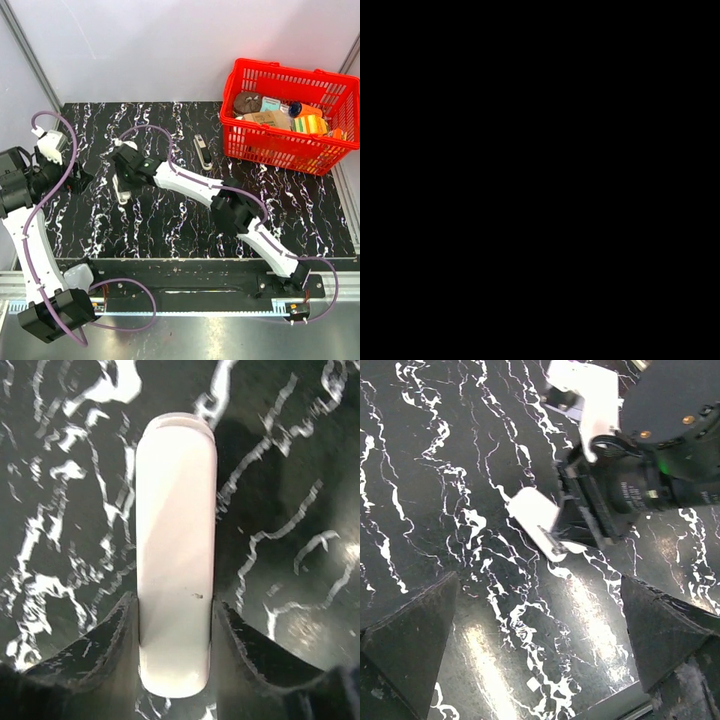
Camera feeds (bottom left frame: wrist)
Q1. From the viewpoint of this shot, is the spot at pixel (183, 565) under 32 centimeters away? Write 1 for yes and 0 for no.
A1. 1

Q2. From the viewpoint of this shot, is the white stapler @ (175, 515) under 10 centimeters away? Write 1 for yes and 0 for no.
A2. 0

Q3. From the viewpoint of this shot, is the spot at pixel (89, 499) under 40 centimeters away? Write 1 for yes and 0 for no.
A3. 1

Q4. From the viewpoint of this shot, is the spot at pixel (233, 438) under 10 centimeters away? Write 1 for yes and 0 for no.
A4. 0

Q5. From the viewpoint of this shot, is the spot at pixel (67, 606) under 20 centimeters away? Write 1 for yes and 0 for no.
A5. 0

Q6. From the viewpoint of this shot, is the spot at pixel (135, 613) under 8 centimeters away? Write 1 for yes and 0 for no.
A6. 0

